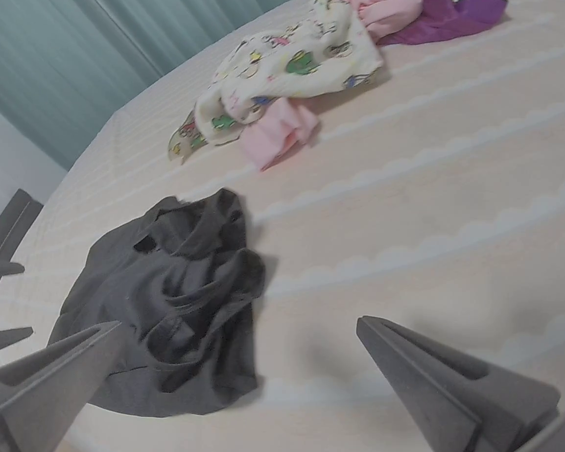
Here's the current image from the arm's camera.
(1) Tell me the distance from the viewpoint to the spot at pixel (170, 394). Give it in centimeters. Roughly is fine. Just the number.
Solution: 16
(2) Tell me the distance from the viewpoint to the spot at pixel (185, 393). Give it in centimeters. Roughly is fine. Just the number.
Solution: 16
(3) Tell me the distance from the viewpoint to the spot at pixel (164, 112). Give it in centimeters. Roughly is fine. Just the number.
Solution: 64
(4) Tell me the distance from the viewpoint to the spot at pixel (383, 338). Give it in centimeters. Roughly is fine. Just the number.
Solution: 8
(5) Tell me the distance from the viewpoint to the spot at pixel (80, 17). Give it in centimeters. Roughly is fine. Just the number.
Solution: 94
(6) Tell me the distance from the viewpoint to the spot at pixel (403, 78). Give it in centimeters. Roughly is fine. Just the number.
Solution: 27
